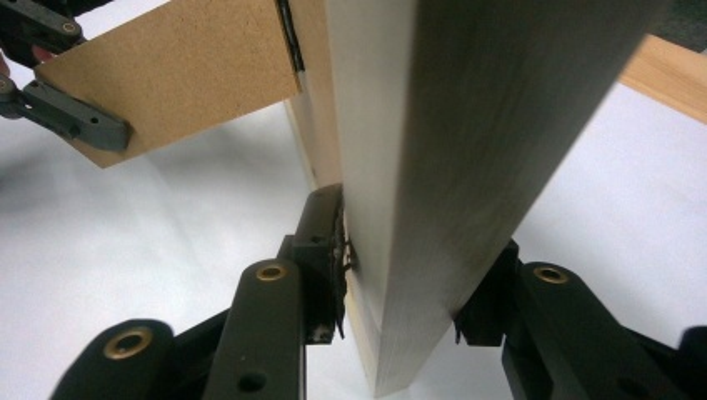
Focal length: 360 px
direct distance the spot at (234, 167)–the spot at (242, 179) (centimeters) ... 1.4
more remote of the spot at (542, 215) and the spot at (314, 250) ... spot at (542, 215)
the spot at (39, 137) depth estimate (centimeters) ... 31.8
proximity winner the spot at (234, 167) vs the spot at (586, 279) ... spot at (586, 279)
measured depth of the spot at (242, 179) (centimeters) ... 26.1
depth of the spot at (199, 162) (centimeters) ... 27.6
